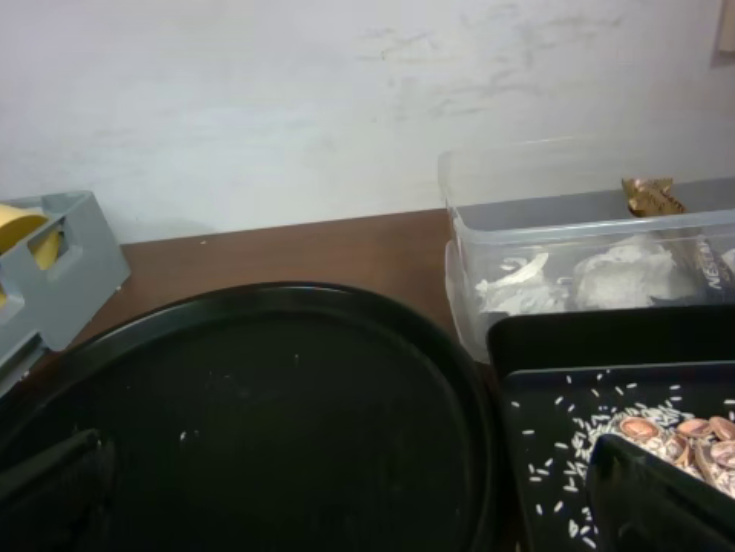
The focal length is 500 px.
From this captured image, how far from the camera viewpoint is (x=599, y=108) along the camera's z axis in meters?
0.56

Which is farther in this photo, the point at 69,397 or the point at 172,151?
the point at 172,151

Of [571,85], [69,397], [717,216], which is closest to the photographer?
[717,216]

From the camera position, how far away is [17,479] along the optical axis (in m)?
0.07

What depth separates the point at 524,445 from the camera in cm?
29.8

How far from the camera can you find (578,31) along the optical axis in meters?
0.52

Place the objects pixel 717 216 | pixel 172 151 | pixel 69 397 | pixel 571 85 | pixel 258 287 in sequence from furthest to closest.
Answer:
1. pixel 172 151
2. pixel 571 85
3. pixel 258 287
4. pixel 69 397
5. pixel 717 216

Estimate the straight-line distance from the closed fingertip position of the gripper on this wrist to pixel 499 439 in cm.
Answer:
22.4

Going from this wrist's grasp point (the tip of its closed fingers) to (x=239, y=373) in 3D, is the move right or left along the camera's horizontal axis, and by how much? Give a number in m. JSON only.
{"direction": "left", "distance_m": 0.097}

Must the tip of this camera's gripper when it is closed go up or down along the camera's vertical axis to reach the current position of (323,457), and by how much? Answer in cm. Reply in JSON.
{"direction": "down", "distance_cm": 7.8}

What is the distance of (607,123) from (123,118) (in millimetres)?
563

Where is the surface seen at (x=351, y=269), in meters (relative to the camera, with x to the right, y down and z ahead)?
(-0.017, -0.007, 0.517)

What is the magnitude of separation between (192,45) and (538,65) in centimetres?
37.7

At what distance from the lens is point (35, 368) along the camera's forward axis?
42.4cm

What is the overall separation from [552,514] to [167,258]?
50.9cm

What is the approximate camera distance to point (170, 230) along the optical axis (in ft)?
2.15

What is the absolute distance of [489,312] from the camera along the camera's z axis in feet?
1.14

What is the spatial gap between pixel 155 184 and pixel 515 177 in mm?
448

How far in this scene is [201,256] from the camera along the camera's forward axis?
0.59 meters

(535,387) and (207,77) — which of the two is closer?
(535,387)

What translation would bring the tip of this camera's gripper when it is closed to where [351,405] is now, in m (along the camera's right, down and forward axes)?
(-0.007, 0.055, 0.248)

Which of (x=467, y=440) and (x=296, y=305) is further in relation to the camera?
(x=296, y=305)

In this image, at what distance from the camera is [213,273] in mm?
551

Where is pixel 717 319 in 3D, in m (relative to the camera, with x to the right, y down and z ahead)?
(0.224, 0.028, 0.325)

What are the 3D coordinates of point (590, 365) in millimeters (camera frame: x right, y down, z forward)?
(153, 61, 346)

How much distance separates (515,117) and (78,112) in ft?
1.69

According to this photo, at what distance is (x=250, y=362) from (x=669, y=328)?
0.30 metres
